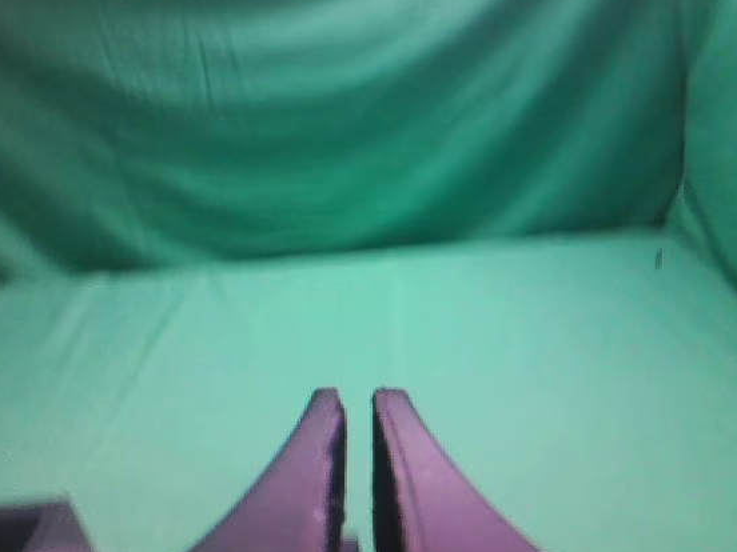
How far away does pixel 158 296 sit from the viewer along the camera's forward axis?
805mm

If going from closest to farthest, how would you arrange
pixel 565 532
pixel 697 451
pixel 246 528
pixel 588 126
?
pixel 246 528 < pixel 565 532 < pixel 697 451 < pixel 588 126

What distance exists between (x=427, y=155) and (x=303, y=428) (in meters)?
0.659

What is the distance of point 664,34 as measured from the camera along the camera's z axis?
68.9 cm

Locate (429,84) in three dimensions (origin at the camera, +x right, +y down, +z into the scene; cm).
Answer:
(6.5, -20.5, 69.4)

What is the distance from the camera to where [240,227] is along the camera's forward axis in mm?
770

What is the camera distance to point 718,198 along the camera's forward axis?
0.699 m

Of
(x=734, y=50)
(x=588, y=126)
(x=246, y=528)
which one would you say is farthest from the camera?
(x=588, y=126)

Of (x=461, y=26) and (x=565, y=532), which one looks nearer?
(x=565, y=532)

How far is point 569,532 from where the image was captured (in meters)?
0.409

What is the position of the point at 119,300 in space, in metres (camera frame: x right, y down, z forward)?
(-0.307, 0.030, 0.809)

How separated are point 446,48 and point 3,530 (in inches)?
22.22

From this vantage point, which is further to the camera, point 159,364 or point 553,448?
point 159,364

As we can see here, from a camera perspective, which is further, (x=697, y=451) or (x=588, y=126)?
(x=588, y=126)

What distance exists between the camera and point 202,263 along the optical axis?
79.6 cm

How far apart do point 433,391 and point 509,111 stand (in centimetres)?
33.5

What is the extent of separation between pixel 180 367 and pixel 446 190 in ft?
1.151

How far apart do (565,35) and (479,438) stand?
0.431 metres

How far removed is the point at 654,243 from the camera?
2.499 feet

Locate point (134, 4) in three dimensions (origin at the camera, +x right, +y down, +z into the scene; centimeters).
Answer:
(-23.3, -27.0, 64.1)

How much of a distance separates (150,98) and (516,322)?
44.6 centimetres

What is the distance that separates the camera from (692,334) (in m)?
0.590

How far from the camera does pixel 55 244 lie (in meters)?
0.788
